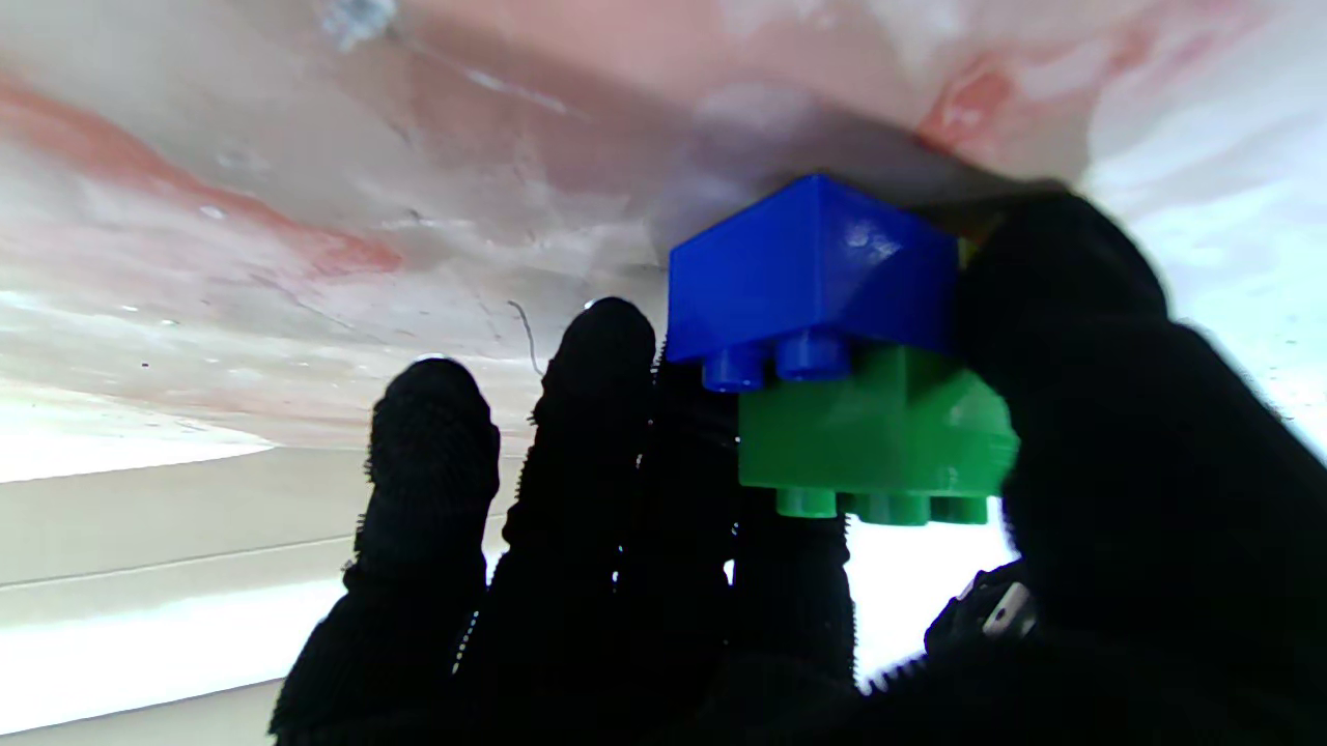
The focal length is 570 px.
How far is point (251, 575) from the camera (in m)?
0.357
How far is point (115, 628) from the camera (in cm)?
32.1
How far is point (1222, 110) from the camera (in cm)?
6.3
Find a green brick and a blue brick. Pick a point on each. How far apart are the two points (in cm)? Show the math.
Green brick: pixel (892, 436), depth ≈ 7.3 cm
Blue brick: pixel (817, 276), depth ≈ 6.8 cm
Gap in the image plane ≈ 2.3 cm
Depth gap = 7.3 − 6.8 = 0.5 cm
Total distance = √(gap in the image plane² + depth gap²) = √(2.3² + 0.5²) = 2.4 cm
